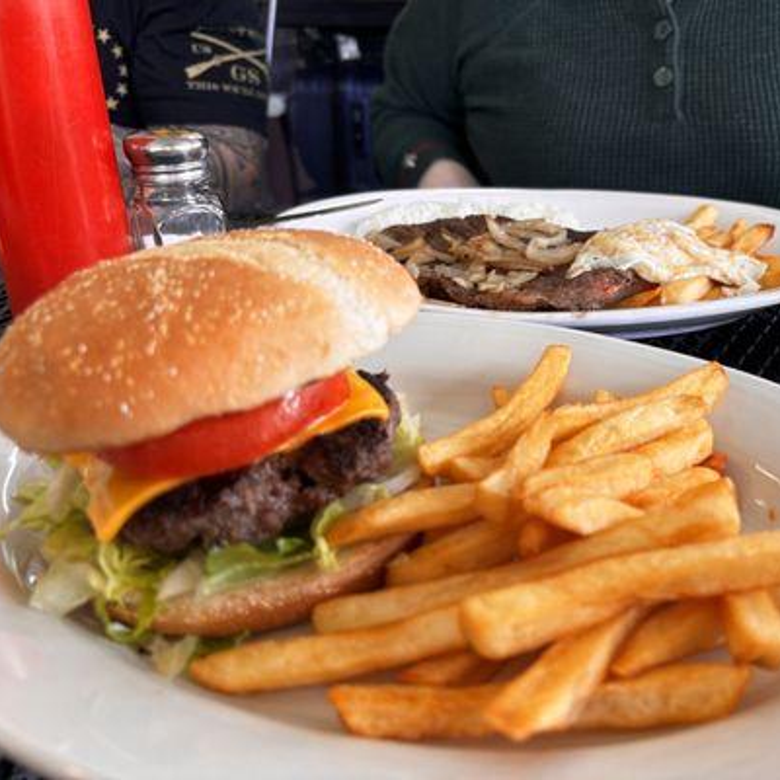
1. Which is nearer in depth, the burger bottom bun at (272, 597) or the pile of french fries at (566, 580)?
The pile of french fries
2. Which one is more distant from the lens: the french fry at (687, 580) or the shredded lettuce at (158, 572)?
The shredded lettuce
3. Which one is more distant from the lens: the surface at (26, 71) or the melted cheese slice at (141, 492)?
The surface at (26, 71)
